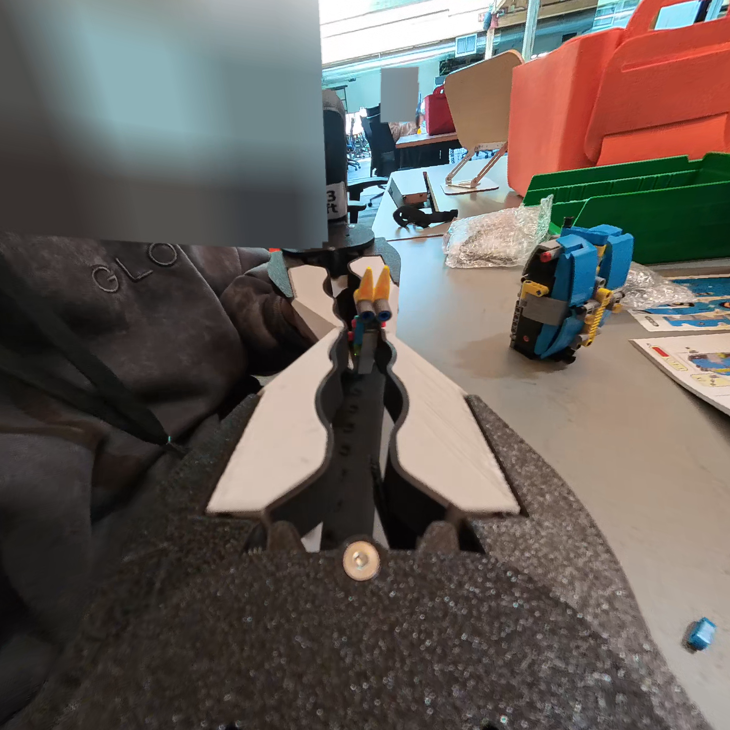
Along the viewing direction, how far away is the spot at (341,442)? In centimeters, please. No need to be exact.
I'd estimate 24 centimeters.
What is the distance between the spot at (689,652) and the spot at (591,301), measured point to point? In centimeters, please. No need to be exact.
They're about 22 centimeters apart.
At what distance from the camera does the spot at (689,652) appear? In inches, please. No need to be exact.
6 inches, roughly.
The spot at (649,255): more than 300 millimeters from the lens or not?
yep
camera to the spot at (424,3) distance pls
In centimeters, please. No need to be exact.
The spot at (424,3) sits about 442 centimeters away.
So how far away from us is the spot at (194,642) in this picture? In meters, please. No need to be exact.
Looks like 0.04 meters.
